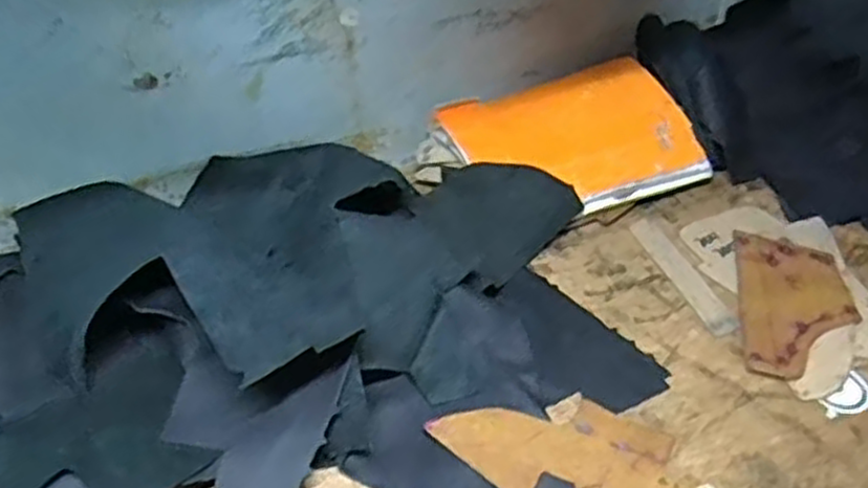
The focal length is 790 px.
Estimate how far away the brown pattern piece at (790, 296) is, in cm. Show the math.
Edges: (785, 239), (785, 380)
Real span ≈ 9.8 cm
Apparent span = 380 − 239 = 141 px
Distance from the camera = focal length × real span / apparent span = 790 × 9.8 / 141 = 54.9 cm
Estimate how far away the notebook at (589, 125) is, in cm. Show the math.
Edges: (466, 163), (679, 107)
Real span ≈ 18.0 cm
Apparent span = √((679 − 466)² + (163 − 107)²) = 220 px
Distance from the camera = focal length × real span / apparent span = 790 × 18.0 / 220 = 64.6 cm
